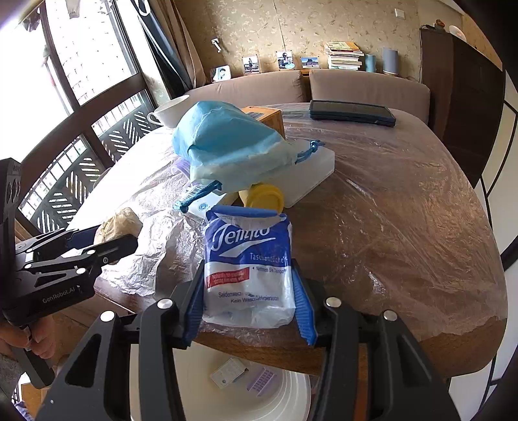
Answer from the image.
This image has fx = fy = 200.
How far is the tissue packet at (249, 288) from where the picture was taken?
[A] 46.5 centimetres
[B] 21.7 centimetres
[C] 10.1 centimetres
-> [C]
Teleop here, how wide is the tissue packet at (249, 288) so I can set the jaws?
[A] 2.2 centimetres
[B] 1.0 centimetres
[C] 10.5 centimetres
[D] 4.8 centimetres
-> [D]
